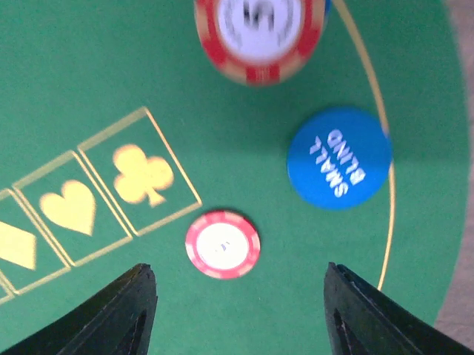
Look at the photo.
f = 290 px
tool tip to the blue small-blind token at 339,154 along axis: 5.6 centimeters.
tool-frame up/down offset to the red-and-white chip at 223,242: 2.6 centimeters down.
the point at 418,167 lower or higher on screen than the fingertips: Higher.
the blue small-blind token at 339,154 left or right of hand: Right.
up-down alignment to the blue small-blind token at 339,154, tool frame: 2.4 centimeters up.
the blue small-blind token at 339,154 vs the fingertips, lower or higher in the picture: Higher.
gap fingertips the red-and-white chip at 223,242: 6.0 centimeters.
